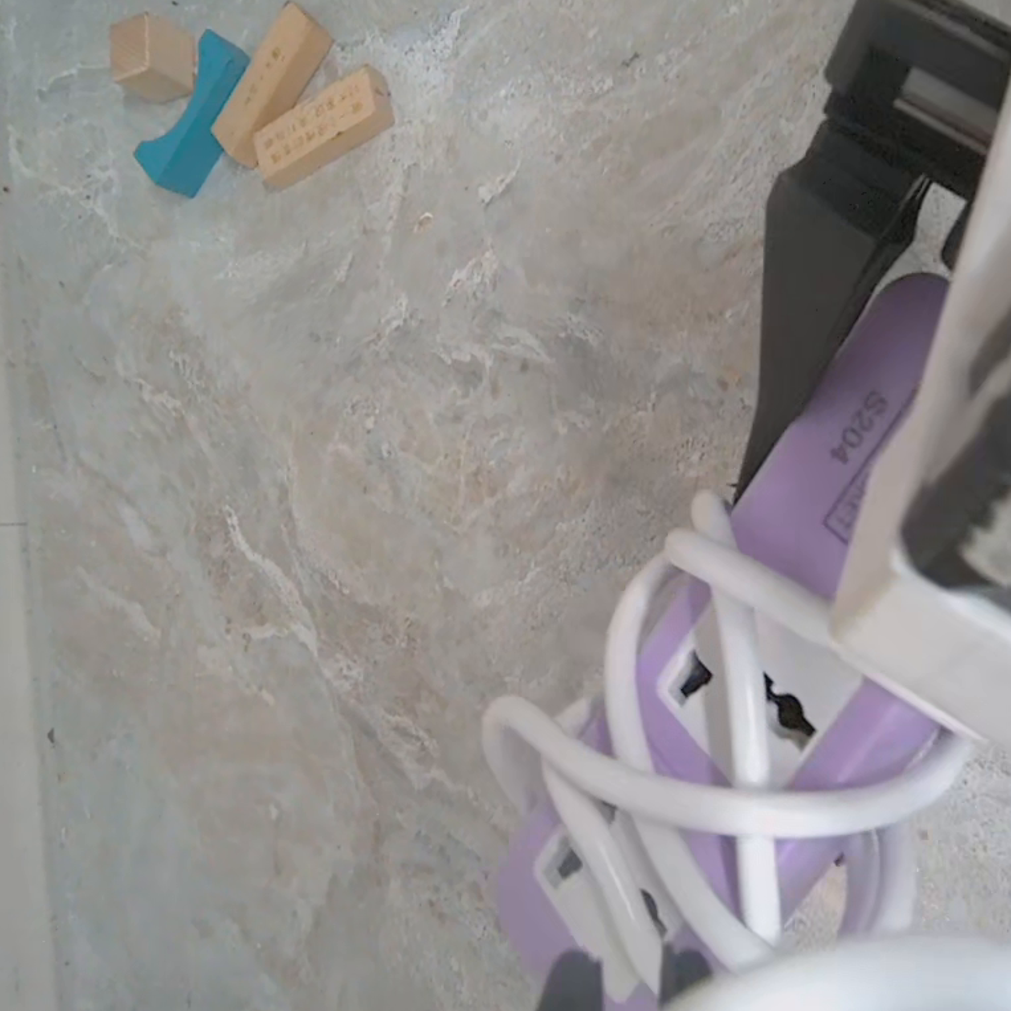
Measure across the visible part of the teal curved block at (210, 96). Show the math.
True size ≈ 7.8 cm
Opposite edges: (159, 186), (238, 47)
Size in the image = √((238 - 159)² + (186 - 47)²) = 160 px
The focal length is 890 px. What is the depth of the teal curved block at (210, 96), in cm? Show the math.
Distance from the camera = focal length · true size / size in the image = 890 · 7.8 / 160 = 43.4 cm
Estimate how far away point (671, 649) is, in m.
0.174
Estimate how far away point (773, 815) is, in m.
0.140
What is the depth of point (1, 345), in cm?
55.9
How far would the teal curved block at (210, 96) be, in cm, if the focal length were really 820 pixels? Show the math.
Distance from the camera = focal length · true size / size in the image = 820 · 7.8 / 160 = 40.0 cm
